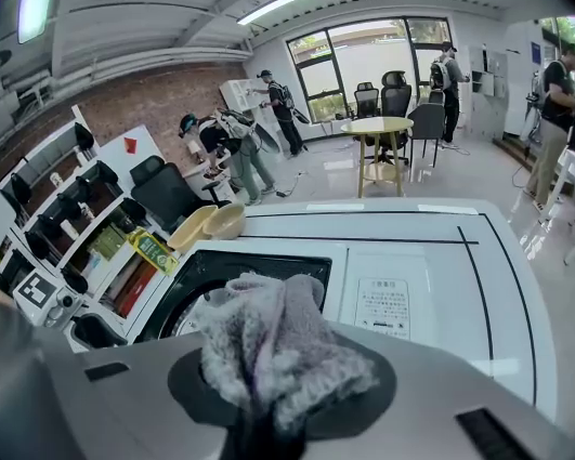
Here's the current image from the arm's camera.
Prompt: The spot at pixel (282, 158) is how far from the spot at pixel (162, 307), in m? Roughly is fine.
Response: Estimated: 3.85 metres.

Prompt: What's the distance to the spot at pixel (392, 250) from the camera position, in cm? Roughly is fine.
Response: Roughly 23 centimetres.

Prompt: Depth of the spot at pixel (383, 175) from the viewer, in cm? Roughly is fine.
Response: 146 centimetres or so.

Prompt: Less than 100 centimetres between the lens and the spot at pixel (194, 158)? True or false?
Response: False

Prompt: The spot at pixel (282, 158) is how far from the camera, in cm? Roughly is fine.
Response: Estimated at 361 centimetres.

